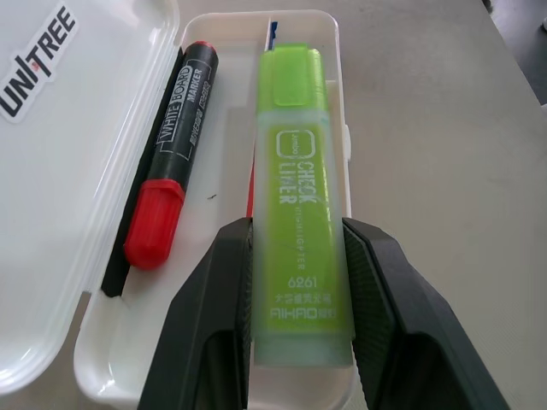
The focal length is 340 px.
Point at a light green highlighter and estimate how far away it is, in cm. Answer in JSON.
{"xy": [302, 320], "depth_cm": 7.8}
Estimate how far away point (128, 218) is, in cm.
13.0
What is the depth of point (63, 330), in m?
0.105
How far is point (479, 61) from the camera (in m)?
0.176
